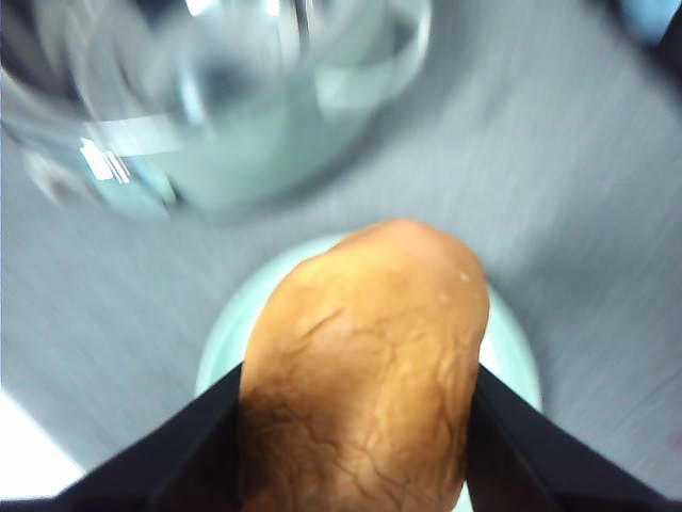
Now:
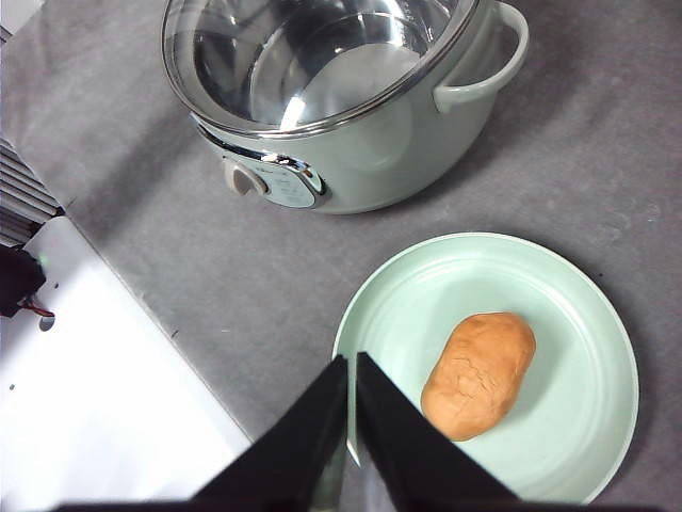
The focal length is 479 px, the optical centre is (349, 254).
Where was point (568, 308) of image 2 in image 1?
hidden
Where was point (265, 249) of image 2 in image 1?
[107, 248]
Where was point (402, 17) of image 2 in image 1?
out of view
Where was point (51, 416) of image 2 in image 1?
out of view
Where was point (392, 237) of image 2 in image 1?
[269, 238]
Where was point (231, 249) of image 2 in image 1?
[60, 247]
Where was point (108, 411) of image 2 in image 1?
out of view
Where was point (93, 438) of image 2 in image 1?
out of view
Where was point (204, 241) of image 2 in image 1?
[20, 236]
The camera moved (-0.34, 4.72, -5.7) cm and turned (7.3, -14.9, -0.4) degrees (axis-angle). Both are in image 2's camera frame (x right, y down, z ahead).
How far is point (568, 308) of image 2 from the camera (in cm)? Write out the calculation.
Same point in image 1: hidden, so can't triangulate
Depth ≈ 33.9 cm
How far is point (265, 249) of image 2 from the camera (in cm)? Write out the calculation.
Same point in image 1: (107, 248)
Lens distortion: small
Without the rotation = (107, 248) rotated by (-7.3, 14.9, 0.4) degrees = (247, 306)
Parallax in y = 306 - 249 = 57 px
Pixels from centre = 306 - 254 = 52 px
Depth = (focal length × move down - pixels from centre × move ahead) / parallax = (479 × 4.72 - 52 × (-5.7)) / 57 = (2260.88 - (-296.4)) / 57 = 2557.28 / 57 = 44.9 cm
